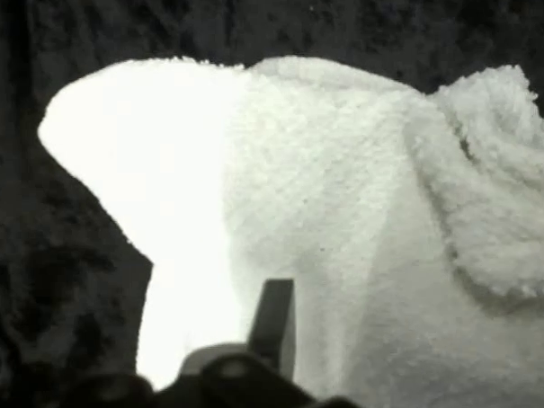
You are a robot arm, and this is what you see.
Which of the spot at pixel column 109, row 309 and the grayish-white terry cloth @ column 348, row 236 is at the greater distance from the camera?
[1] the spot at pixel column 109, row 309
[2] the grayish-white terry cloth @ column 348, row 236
1
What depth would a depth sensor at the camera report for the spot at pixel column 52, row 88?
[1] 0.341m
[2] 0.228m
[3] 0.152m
2
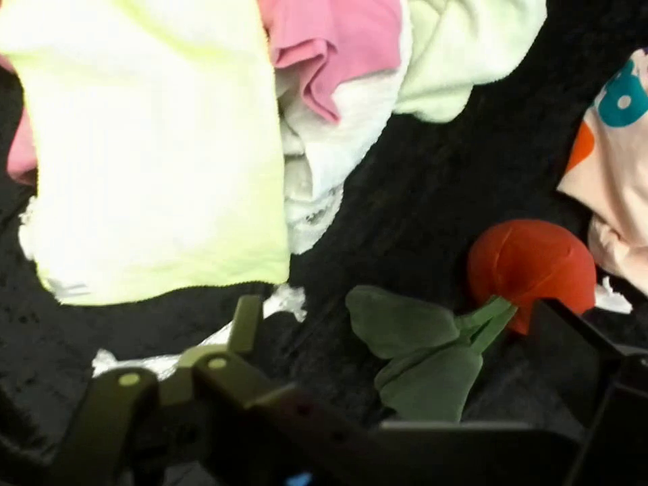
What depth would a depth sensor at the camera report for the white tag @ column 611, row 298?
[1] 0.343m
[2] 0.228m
1
